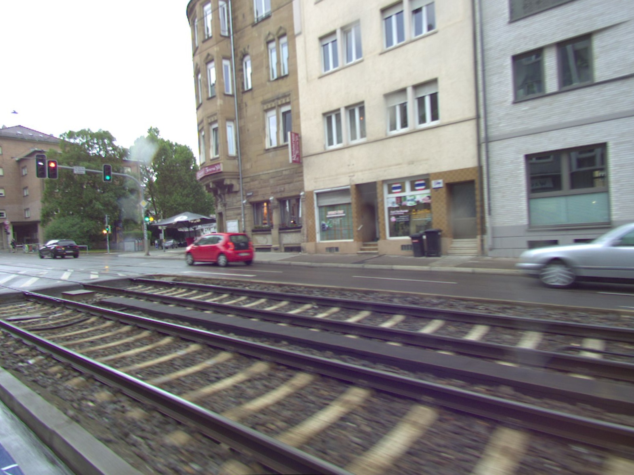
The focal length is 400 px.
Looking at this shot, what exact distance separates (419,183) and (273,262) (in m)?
7.12

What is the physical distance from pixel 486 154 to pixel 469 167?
723 millimetres

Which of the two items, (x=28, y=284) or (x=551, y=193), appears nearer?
(x=28, y=284)

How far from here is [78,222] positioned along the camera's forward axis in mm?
45301

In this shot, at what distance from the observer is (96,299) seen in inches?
380

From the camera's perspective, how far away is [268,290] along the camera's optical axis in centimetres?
967

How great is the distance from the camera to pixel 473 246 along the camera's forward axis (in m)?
15.3

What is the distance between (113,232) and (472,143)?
51.1 meters

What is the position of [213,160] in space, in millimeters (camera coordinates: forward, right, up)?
(22705, -6052, 4340)

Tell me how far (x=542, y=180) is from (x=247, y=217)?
1456cm

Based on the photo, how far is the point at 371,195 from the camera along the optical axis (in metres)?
19.3

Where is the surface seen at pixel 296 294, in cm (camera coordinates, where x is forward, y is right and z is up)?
(901, -46, -126)

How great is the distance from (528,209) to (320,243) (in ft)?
30.1

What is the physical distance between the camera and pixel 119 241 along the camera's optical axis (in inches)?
2098

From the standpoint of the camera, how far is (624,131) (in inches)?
485

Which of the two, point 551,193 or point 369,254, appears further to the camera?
point 369,254

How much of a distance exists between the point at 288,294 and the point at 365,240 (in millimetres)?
10124

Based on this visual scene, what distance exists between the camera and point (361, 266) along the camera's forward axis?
14870mm

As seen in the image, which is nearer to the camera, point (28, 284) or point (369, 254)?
point (28, 284)

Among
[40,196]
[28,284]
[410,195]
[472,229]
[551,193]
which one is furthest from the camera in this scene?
[40,196]

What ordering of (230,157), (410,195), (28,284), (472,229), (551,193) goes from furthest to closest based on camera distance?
1. (230,157)
2. (410,195)
3. (472,229)
4. (551,193)
5. (28,284)

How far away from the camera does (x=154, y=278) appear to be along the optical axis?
1317cm

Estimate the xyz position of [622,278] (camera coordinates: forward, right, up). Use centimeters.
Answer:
(829, 606, -78)
